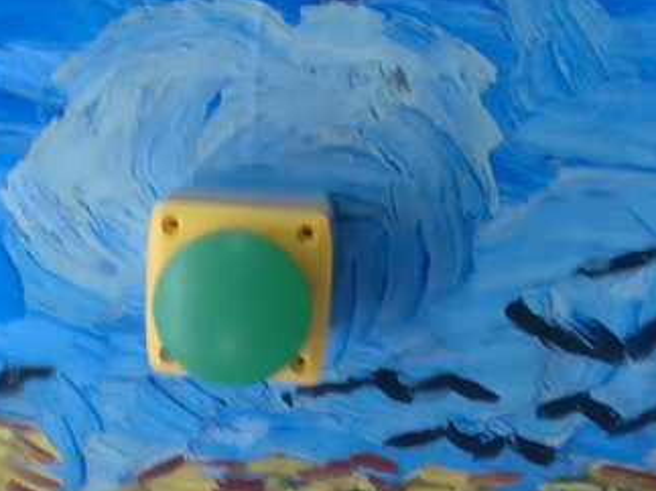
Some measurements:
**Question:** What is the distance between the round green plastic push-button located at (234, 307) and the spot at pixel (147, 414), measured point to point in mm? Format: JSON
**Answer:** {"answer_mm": 128}

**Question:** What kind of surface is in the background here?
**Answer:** A painted, mostly blue surface with visible brushstrokes

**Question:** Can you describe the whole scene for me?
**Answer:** A yellow, square-shaped box with a round green button sits against a picture with thick, swirling blue brushstrokes. Dark, bird-like strokes run across the picture on the right, and yellow and reddish-brown strokes line the bottom.

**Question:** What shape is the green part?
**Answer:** Round, like a dome

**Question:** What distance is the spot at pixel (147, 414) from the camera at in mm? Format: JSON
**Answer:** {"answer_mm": 437}

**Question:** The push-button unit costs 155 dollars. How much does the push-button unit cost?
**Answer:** 155 dollars

